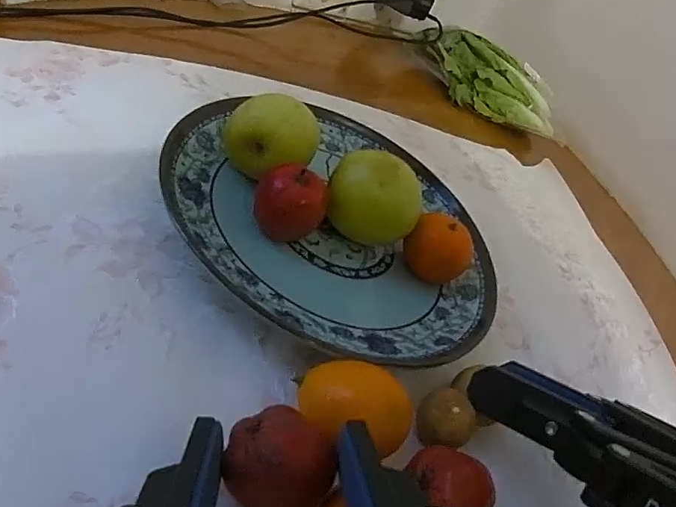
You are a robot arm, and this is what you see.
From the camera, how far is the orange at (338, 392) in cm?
Around 13.9 centimetres.
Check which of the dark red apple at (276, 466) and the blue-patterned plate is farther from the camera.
My answer is the blue-patterned plate.
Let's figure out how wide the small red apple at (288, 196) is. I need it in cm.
Around 3.0 centimetres, I'd say.
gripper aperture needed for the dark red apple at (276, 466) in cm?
Something like 3.1 centimetres.
